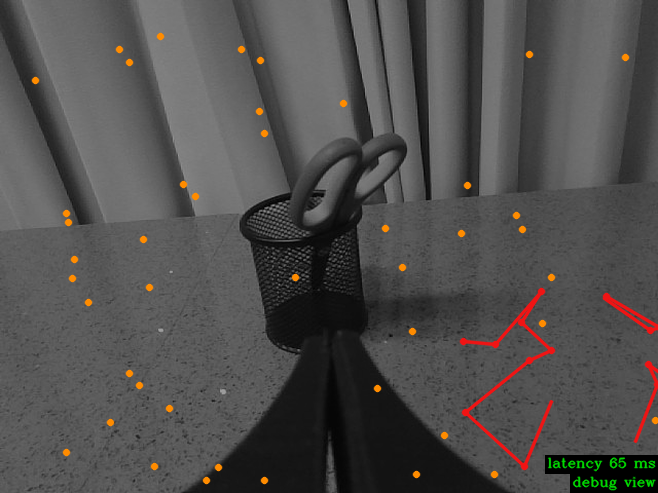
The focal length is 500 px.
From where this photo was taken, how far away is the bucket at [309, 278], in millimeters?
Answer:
It's 341 millimetres away.
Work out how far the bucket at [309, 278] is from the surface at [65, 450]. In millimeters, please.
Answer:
About 184 millimetres.
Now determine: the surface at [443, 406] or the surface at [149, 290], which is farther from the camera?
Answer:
The surface at [149, 290] lies farther out.
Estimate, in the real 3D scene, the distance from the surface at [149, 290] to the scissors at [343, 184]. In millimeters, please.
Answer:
Straight line: 270 millimetres.
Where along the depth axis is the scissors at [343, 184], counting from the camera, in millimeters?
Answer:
Around 296 millimetres.
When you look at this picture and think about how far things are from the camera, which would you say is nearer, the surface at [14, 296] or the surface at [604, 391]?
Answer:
the surface at [604, 391]
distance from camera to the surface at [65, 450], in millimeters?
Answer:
The surface at [65, 450] sits about 313 millimetres away.
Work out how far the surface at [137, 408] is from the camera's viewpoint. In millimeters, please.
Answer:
Somewhere near 339 millimetres.
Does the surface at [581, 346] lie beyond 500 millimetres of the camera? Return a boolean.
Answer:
false
